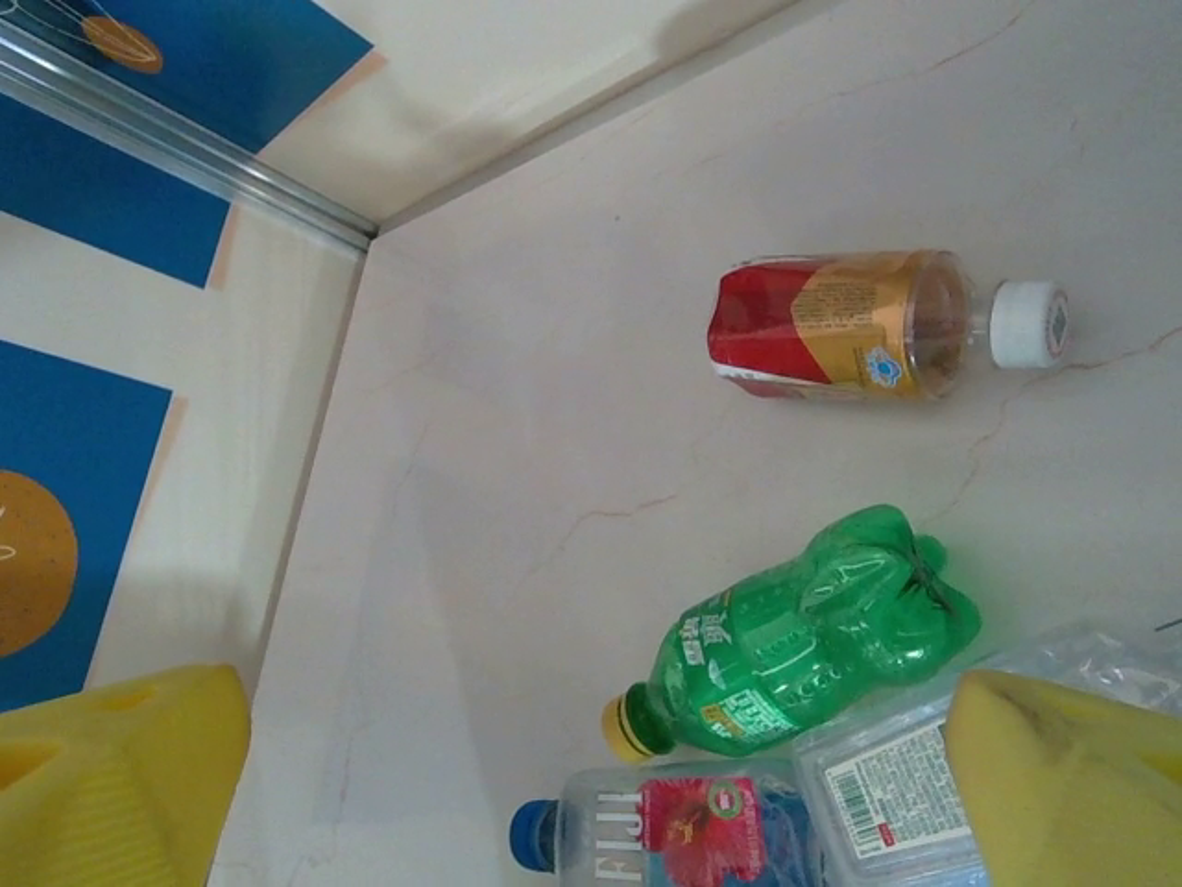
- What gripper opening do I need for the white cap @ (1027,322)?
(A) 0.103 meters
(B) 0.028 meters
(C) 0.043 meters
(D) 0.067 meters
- (B)
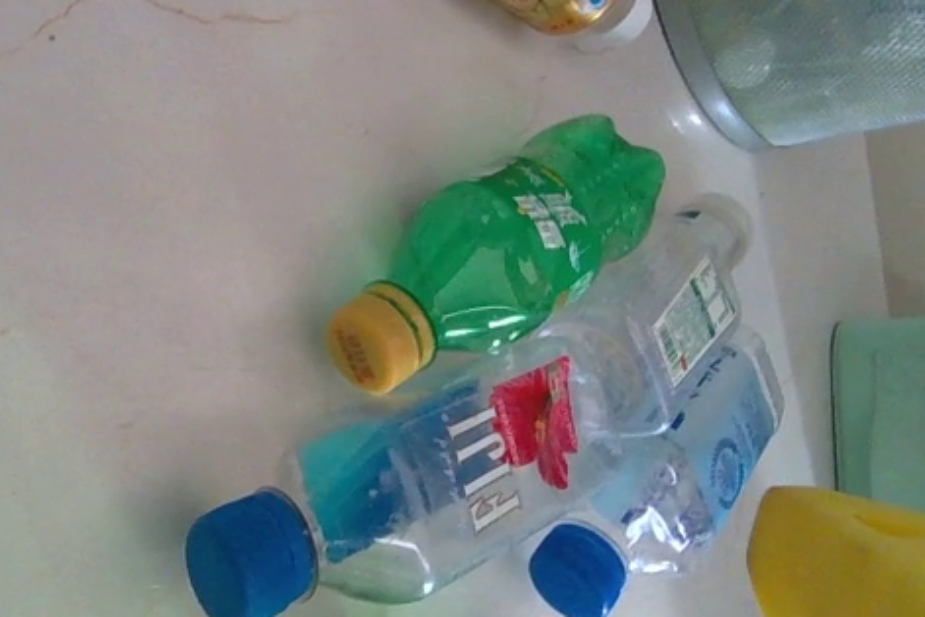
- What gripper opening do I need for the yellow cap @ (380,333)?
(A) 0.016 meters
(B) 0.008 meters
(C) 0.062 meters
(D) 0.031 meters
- (D)
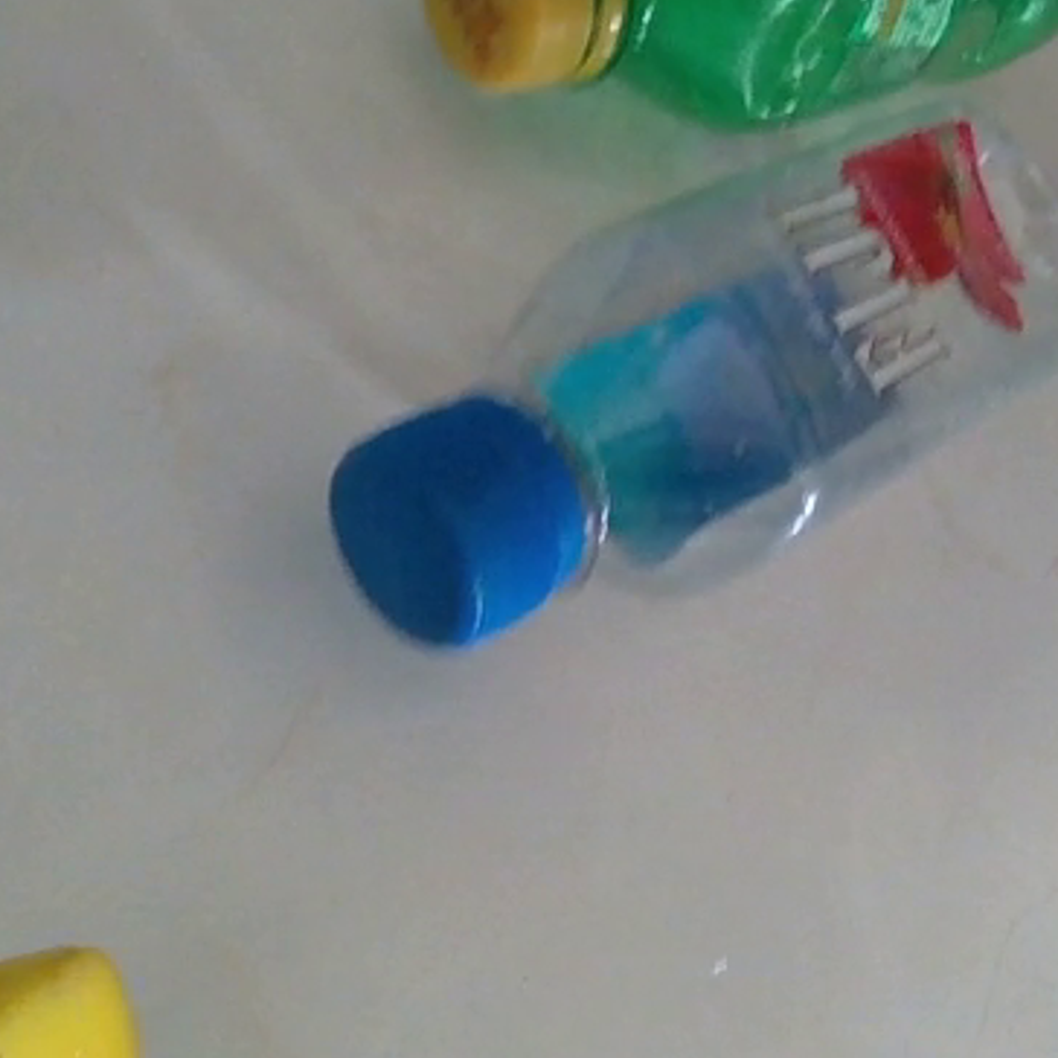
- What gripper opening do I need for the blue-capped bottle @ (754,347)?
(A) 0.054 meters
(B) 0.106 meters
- (A)
